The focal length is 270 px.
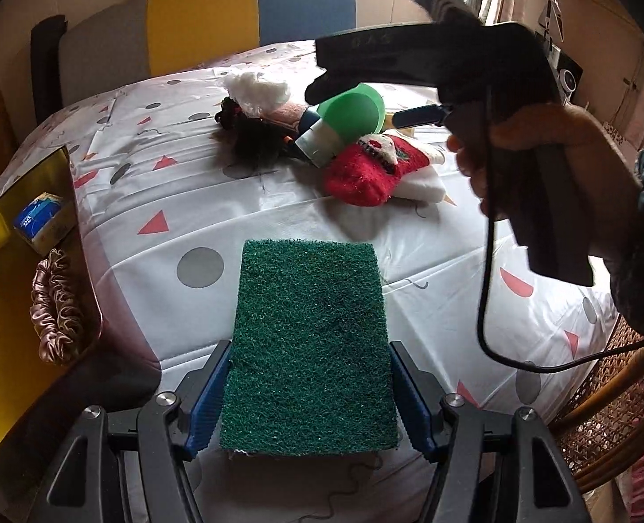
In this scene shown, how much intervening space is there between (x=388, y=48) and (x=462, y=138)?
0.06m

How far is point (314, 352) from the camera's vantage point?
10.4 centimetres

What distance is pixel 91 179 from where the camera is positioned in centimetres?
21.6

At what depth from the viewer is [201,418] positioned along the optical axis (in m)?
0.07

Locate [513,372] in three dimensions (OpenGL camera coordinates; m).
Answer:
(0.126, -0.070, -0.134)

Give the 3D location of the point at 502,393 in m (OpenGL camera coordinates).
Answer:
(0.112, -0.079, -0.125)

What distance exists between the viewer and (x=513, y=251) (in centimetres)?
20.8

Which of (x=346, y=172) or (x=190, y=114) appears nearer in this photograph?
(x=346, y=172)

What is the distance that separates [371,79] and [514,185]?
0.10 metres

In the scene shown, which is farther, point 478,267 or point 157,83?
point 157,83

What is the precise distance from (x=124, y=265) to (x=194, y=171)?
4.53 inches

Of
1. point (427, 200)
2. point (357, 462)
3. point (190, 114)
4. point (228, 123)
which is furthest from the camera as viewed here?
point (190, 114)

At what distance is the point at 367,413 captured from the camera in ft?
0.30

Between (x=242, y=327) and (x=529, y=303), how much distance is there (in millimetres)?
211

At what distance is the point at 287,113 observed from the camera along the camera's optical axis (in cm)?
26.1

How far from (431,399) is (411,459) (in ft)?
0.20

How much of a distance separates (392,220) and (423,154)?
80 millimetres

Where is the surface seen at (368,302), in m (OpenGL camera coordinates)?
(0.021, -0.018, -0.119)

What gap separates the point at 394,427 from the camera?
8.7 centimetres

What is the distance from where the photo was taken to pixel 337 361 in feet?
0.34

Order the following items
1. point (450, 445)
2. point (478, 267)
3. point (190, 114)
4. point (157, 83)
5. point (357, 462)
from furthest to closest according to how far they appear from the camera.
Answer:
1. point (157, 83)
2. point (190, 114)
3. point (478, 267)
4. point (357, 462)
5. point (450, 445)

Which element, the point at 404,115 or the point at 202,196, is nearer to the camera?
the point at 202,196

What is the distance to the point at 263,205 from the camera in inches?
7.92
